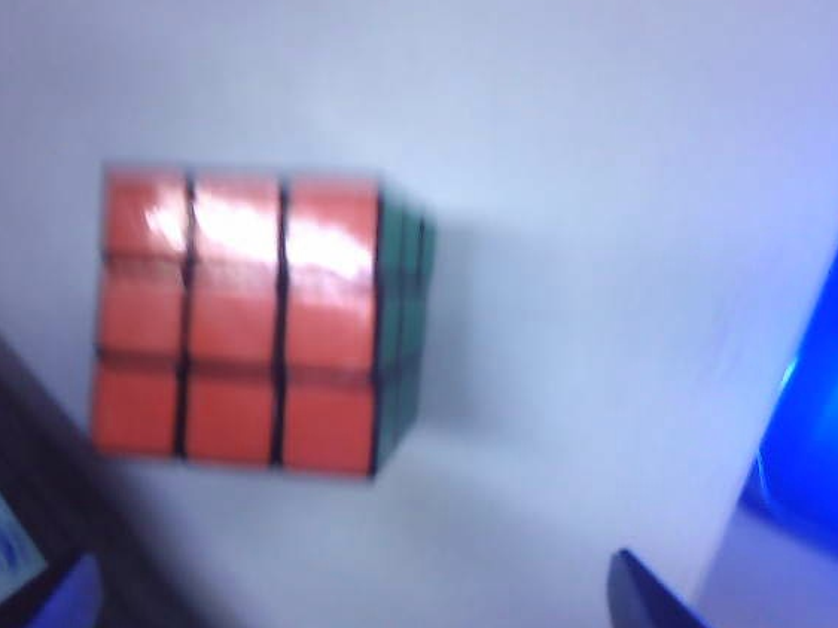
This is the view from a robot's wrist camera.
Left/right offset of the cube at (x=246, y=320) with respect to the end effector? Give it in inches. left 0.9
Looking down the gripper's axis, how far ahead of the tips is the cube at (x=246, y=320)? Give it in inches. 1.7
